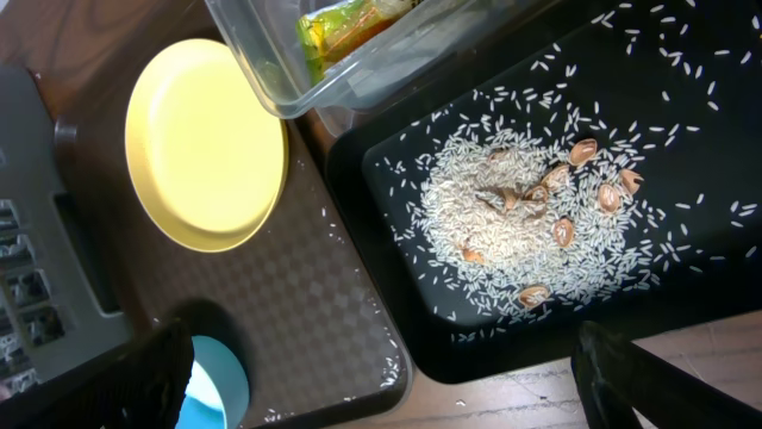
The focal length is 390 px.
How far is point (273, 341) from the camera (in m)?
0.36
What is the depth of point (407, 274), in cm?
30.2
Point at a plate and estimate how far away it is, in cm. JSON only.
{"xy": [210, 142], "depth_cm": 35.5}
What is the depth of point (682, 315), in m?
0.22
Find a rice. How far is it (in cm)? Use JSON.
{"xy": [505, 235], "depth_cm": 26.7}
